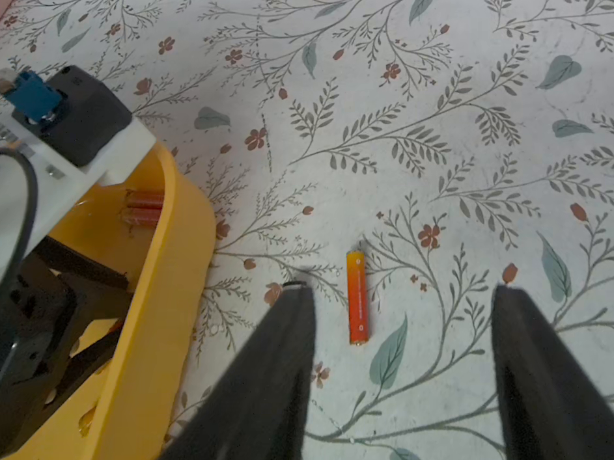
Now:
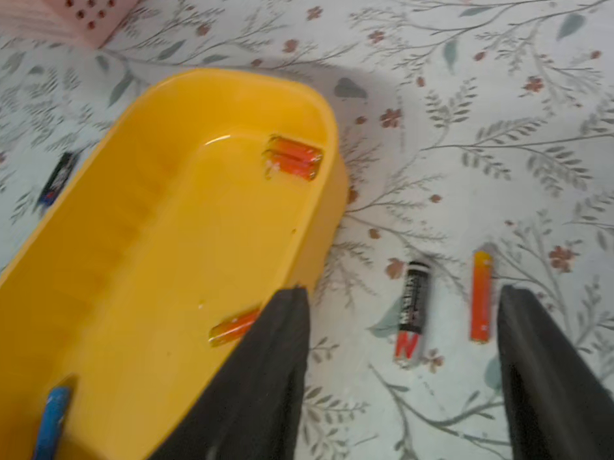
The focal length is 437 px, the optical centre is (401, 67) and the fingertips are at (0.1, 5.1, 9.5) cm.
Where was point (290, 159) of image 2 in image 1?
[149, 210]
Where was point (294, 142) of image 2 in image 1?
[148, 192]
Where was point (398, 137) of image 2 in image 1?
[265, 157]
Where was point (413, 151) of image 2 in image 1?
[281, 167]
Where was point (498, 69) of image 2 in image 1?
[357, 64]
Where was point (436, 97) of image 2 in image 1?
[300, 106]
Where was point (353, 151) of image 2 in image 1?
[220, 183]
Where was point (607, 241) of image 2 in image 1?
[469, 207]
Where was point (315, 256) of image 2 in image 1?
[181, 306]
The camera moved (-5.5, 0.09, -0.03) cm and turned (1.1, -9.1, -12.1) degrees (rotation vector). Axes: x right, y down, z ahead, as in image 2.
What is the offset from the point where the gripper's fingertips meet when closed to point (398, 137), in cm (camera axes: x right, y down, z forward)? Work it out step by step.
Same point in image 1: (265, 157)
Lens distortion: small
Corrected for the turn = (265, 157) rotated by (-1.1, 9.1, 12.1) degrees = (321, 140)
Shift in x = 321 - 398 = -77 px
Pixels from centre = 321 - 401 = -80 px
Depth = (focal length * move right - pixels from centre * move ahead) / shift = (437 * (-5.5) - (-80) * (-0.03)) / (-77) = (-2403.5 - 2.4) / (-77) = -2405.9 / (-77) = 31.2 cm
Right of the camera ≈ -0.2 cm
Down from the camera ≈ 4.7 cm
From the fingertips = (right, down, depth) - fingertips = (-0.2, 4.7, 31.2) - (0.1, 5.1, 9.5) = (-0.3, -0.4, 21.7) cm
Would closing now pinch that exact spot? no
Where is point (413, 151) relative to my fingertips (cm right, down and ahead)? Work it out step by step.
Same point in image 1: (281, 167)
Lens distortion: small
Corrected for the turn = (281, 167) rotated by (-1.1, 9.1, 12.1) degrees = (334, 153)
Shift in x = 334 - 413 = -79 px
Pixels from centre = 334 - 401 = -67 px
Depth = (focal length * move right - pixels from centre * move ahead) / shift = (437 * (-5.5) - (-67) * (-0.03)) / (-79) = (-2403.5 - 2.01) / (-79) = -2405.51 / (-79) = 30.4 cm
Right of the camera ≈ 0.9 cm
Down from the camera ≈ 5.4 cm
From the fingertips = (right, down, depth) - fingertips = (0.9, 5.4, 30.4) - (0.1, 5.1, 9.5) = (0.8, 0.3, 20.9) cm
Would closing now pinch that exact spot? no
